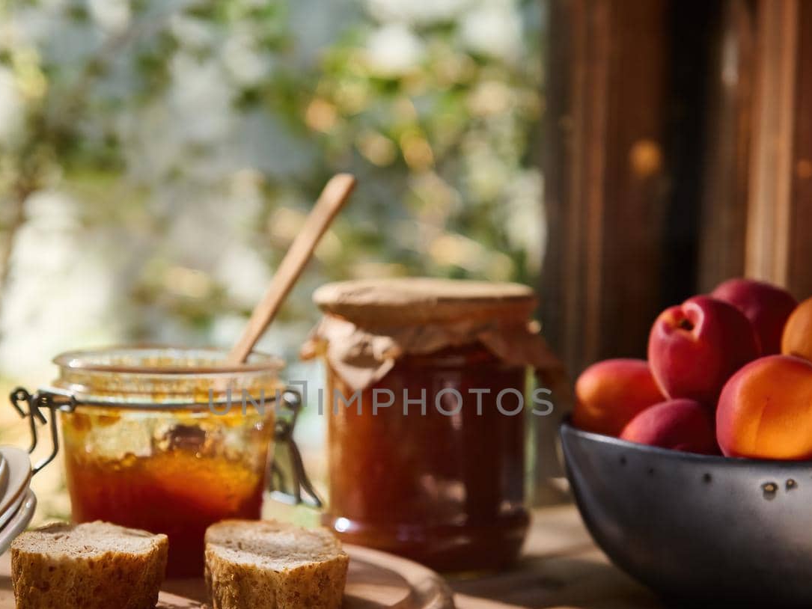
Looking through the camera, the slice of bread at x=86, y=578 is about 654 millimetres away.
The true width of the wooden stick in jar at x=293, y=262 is 10 millimetres.
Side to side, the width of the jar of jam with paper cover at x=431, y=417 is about 107 millimetres.
